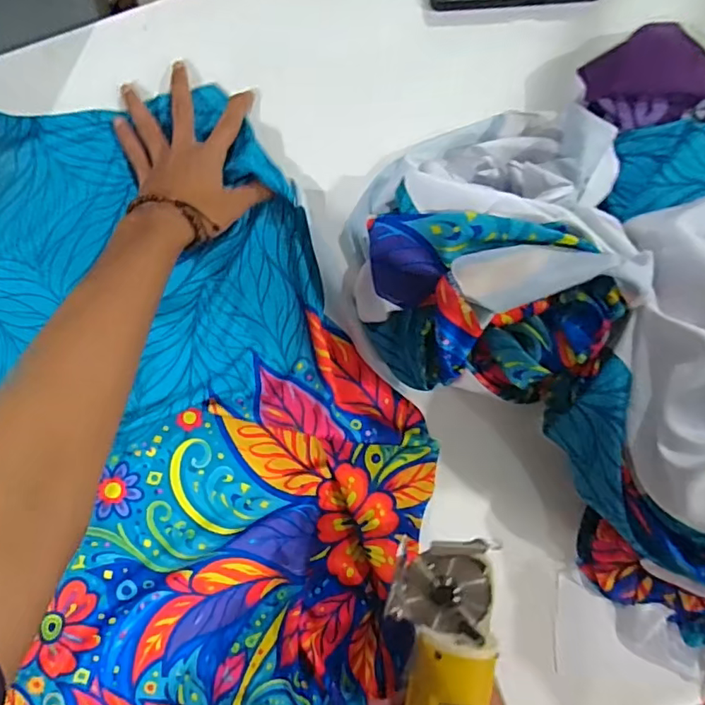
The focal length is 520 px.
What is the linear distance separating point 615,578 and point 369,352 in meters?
0.30

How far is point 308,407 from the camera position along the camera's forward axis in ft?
1.53

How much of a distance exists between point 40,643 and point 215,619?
0.17m

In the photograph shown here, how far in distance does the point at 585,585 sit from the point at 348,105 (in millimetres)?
512

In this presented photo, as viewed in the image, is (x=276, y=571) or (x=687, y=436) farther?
(x=276, y=571)

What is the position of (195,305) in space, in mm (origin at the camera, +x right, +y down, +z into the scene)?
(-152, -43, 481)

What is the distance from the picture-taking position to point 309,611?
0.47m

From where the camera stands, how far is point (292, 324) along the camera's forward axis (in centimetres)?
49.6

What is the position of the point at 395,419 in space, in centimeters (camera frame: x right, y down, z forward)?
(3.8, 6.6, 49.9)

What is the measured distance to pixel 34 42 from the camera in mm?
467

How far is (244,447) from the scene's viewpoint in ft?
1.58

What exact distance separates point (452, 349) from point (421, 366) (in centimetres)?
3.9

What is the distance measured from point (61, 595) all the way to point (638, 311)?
1.833ft

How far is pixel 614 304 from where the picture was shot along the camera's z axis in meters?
0.42

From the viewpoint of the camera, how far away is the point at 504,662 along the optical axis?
0.49 m

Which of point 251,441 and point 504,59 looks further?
point 504,59

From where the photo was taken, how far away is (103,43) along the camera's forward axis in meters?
0.48

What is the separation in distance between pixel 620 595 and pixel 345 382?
32.2 centimetres

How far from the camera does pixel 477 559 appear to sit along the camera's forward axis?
41.2 centimetres

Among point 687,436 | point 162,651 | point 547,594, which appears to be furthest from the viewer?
point 547,594

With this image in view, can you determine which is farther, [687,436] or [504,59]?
[504,59]

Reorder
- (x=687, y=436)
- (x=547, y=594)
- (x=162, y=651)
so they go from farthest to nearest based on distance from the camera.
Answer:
(x=547, y=594)
(x=162, y=651)
(x=687, y=436)

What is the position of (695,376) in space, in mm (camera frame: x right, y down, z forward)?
(235, 19, 393)
